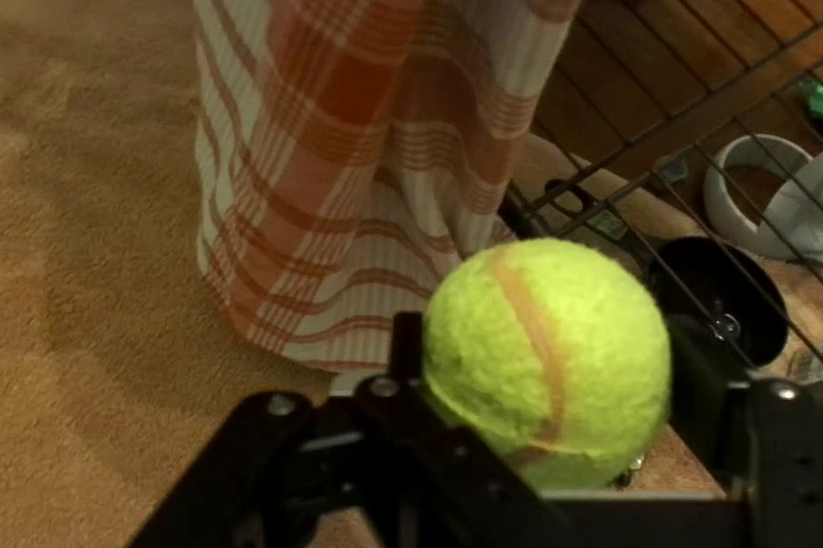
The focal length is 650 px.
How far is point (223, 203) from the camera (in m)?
0.290
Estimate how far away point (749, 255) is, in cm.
44.6
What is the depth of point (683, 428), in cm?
14.9
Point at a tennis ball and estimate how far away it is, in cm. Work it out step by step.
Position in the image: (557, 347)
Endpoints: (446, 277), (654, 436)
Size in pixels = √((654 - 446)² + (436 - 277)²) = 262 px
Real size ≈ 6.0 cm
Depth = focal length · real size / size in pixels = 650 · 6.0 / 262 = 14.9 cm
